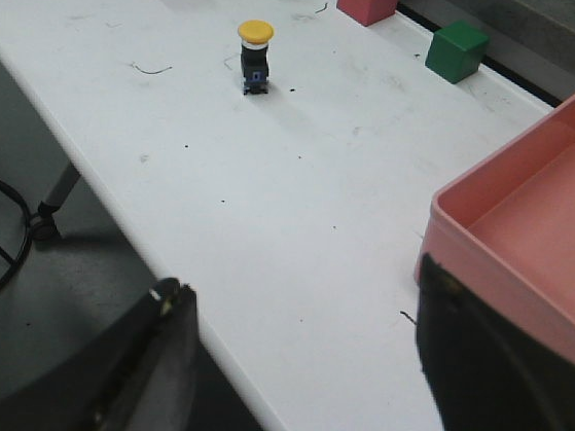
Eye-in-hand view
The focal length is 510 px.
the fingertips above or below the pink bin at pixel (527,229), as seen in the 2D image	below
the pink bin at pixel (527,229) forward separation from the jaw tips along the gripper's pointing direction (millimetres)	335
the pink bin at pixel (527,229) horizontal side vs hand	right
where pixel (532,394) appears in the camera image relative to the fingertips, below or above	below
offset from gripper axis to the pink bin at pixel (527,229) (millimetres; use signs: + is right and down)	(214, 149)
